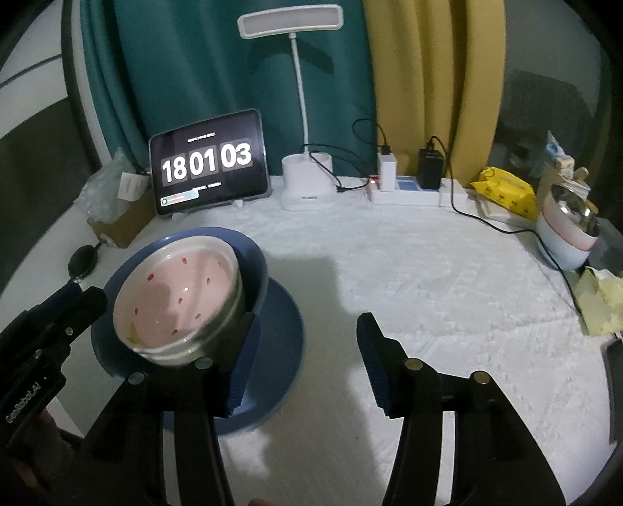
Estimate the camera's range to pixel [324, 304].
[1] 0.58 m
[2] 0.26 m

2

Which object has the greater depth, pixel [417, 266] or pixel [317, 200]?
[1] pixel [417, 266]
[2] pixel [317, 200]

2

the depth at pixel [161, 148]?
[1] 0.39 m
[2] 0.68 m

1

